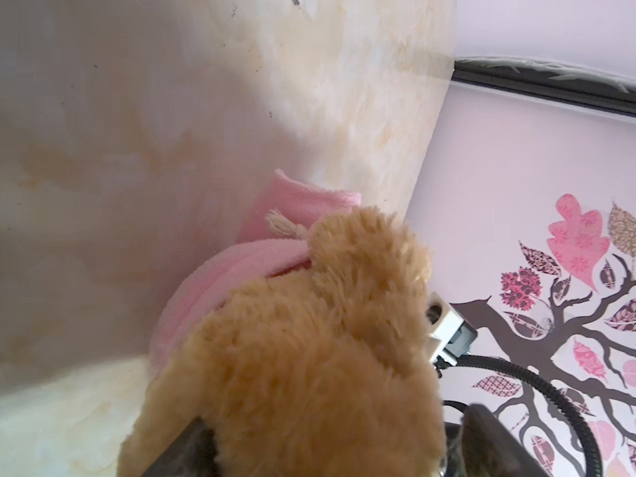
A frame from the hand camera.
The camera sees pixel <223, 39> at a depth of 15.1 cm.
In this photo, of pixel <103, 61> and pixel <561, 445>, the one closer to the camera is pixel <103, 61>.
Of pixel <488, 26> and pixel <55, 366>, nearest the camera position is pixel <55, 366>.
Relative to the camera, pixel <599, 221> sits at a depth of 63.6 cm.
